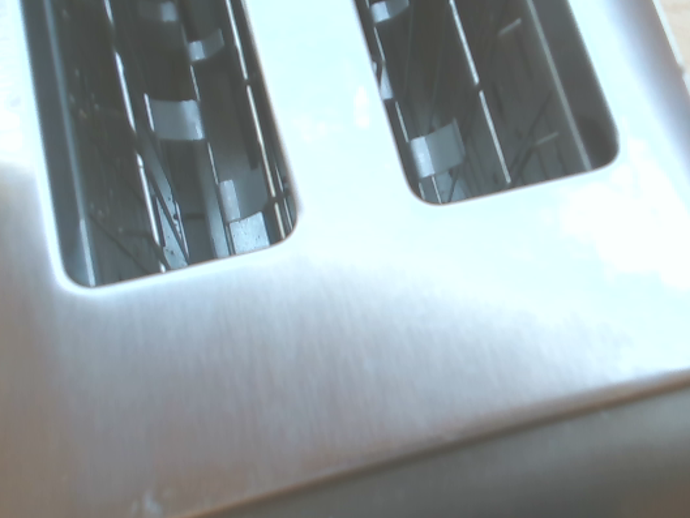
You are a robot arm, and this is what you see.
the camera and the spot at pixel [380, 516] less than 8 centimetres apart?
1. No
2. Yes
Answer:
1.
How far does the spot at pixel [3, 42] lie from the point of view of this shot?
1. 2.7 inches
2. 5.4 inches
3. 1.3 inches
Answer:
2.
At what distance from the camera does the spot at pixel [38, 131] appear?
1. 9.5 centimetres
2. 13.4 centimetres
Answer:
2.
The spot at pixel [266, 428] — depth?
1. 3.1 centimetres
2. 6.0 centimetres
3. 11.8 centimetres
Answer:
3.
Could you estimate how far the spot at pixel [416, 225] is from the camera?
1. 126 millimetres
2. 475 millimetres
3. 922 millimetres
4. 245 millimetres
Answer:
1.
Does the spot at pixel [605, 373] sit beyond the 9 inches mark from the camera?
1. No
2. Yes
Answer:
1.
